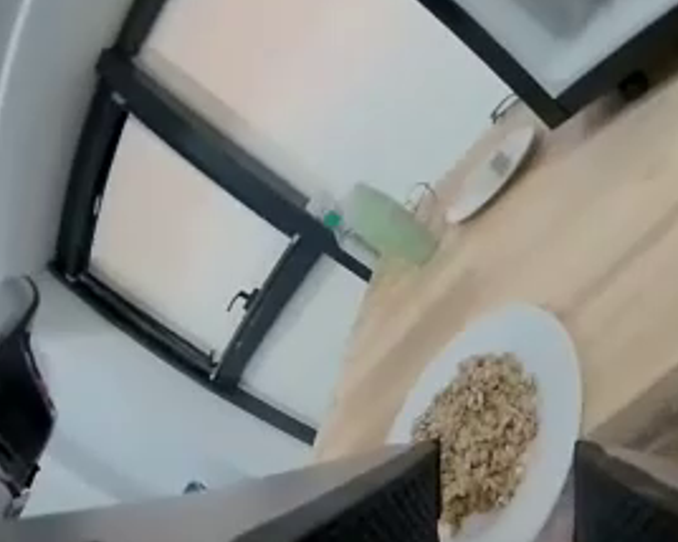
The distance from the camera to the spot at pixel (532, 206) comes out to 280 millimeters.
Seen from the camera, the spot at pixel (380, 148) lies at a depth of 1094 millimeters.
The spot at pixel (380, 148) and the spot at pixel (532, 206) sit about 869 millimeters from each other.
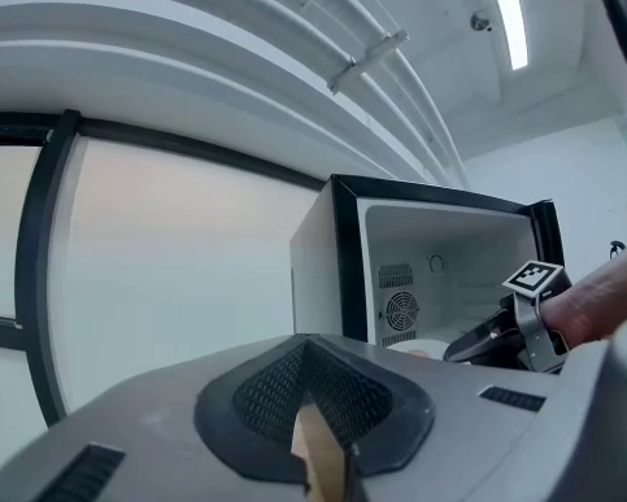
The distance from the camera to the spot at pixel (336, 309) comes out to 164 millimeters.
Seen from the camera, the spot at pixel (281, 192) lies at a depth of 1098 millimeters.
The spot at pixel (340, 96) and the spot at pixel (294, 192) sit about 608 millimeters from each other.
